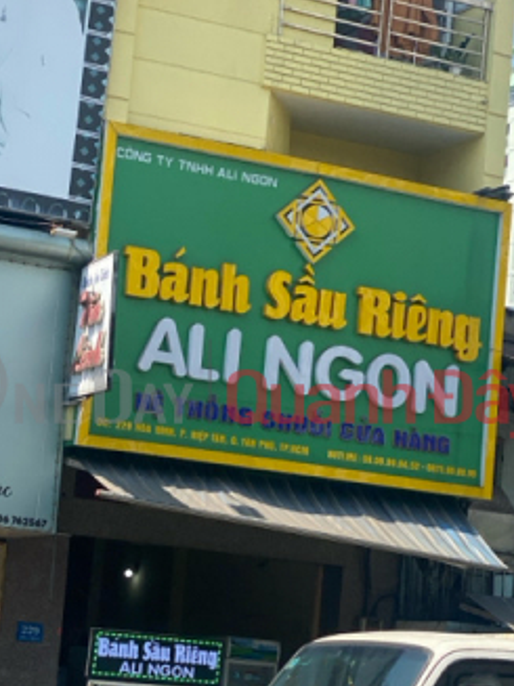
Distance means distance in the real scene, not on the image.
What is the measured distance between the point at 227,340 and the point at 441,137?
13.1 feet

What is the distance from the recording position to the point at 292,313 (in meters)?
16.9

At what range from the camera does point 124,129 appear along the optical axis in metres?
16.3

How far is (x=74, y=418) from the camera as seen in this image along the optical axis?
1562 centimetres

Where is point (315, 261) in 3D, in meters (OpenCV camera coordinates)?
(0.59, -0.82, 17.05)

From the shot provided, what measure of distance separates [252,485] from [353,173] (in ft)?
11.1

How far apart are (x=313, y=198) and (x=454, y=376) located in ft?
7.84

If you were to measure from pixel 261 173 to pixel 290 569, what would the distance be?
15.0 feet

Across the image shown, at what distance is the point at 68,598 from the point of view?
17971 millimetres

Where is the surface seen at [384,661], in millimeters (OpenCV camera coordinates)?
(758, 1888, 10067)

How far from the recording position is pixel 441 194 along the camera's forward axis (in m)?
17.8

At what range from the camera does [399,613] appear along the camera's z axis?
18.4 meters

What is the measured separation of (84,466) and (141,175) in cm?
288

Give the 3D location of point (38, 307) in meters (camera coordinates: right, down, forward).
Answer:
(-2.04, -0.33, 15.90)

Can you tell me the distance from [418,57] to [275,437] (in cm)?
473

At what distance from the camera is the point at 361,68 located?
58.9ft

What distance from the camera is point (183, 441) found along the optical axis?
52.7 feet

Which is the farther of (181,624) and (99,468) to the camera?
(181,624)

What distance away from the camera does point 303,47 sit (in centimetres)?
1770

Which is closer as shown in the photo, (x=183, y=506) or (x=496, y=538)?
(x=183, y=506)
